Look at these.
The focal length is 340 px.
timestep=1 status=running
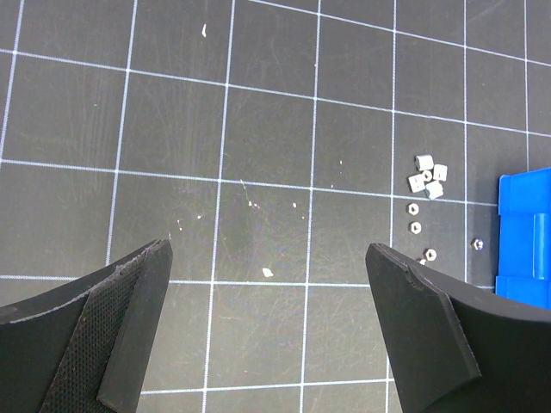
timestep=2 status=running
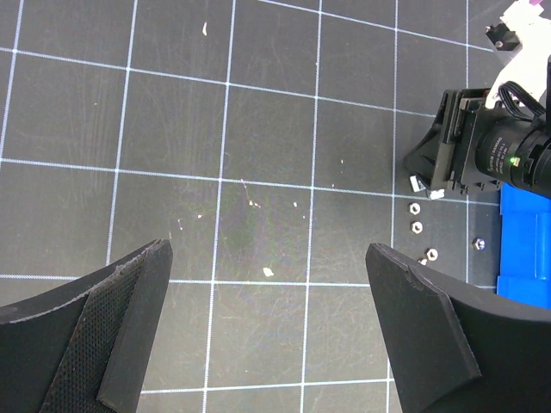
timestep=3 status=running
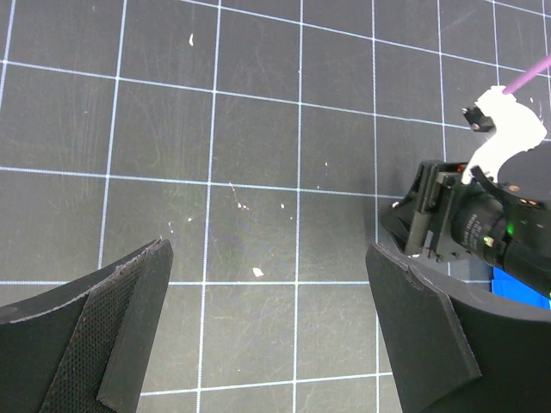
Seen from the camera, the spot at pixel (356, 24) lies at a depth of 45 cm.
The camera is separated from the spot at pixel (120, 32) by 37 cm.
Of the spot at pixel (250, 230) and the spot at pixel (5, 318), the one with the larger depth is the spot at pixel (250, 230).
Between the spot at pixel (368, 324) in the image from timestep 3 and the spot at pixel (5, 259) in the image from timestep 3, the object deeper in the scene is the spot at pixel (368, 324) in the image from timestep 3.
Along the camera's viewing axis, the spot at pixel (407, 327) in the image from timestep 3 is 11 cm out.
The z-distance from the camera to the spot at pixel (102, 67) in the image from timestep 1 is 34 cm.
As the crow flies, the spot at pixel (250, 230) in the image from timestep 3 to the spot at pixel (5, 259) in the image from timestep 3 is 23 cm.
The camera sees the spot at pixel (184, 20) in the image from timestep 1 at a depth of 37 cm.
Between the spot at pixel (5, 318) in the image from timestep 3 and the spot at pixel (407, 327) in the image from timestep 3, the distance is 10 cm.
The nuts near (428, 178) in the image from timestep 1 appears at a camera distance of 42 cm.
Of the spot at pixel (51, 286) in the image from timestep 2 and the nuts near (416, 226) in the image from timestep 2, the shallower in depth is the spot at pixel (51, 286) in the image from timestep 2.
